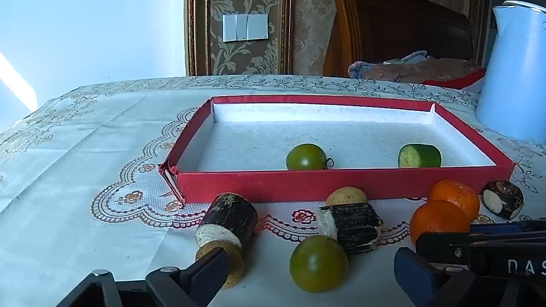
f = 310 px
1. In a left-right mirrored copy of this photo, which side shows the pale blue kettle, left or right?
left
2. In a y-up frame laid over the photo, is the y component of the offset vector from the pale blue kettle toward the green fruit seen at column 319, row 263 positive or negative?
negative
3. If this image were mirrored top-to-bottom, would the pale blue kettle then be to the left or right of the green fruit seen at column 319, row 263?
right
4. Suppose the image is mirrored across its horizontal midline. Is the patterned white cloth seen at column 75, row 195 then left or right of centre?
left
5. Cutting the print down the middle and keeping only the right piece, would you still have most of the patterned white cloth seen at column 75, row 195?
no
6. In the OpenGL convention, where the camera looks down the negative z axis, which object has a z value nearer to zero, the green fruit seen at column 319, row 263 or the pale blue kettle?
the green fruit
